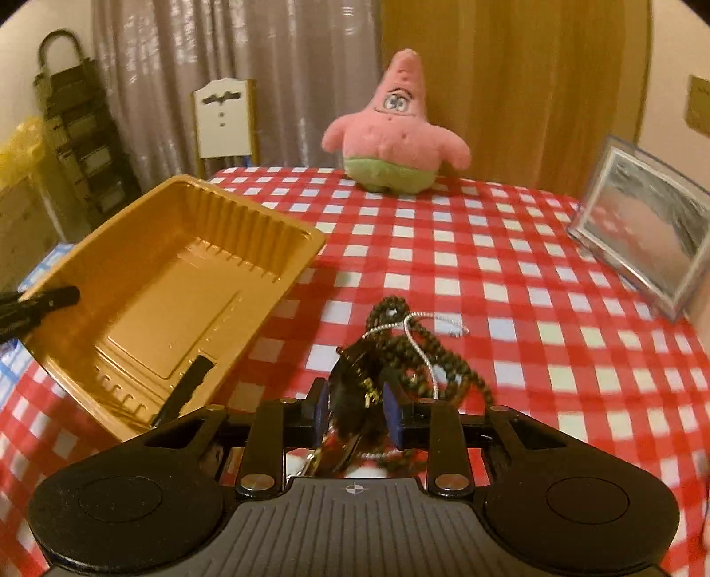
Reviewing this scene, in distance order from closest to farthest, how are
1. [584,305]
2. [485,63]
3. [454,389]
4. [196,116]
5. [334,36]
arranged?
[454,389], [584,305], [485,63], [334,36], [196,116]

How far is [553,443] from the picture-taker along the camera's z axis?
0.066m

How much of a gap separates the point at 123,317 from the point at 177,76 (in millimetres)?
1634

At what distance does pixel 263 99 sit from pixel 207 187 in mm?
1247

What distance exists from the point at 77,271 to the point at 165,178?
6.040 ft

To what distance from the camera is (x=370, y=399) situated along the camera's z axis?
0.206 m

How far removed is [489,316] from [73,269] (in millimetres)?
410

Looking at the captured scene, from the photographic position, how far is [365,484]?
0.057m

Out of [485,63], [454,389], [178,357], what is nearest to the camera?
[454,389]

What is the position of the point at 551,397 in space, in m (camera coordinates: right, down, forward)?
(0.164, 0.076, 0.237)

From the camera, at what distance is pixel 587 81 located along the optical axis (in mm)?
369

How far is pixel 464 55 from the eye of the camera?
0.414m

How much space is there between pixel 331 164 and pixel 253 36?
29.34 inches

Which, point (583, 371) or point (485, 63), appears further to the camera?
point (485, 63)

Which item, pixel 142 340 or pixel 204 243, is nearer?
pixel 142 340

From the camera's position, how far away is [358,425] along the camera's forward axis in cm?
20.7

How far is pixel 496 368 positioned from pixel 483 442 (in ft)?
0.672

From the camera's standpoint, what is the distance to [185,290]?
1.065ft

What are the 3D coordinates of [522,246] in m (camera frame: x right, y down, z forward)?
(0.224, -0.081, 0.402)

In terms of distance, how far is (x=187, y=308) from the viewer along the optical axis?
12.24 inches

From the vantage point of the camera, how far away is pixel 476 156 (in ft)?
1.757

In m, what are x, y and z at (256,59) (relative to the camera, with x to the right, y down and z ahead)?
(-0.442, -1.105, 1.132)
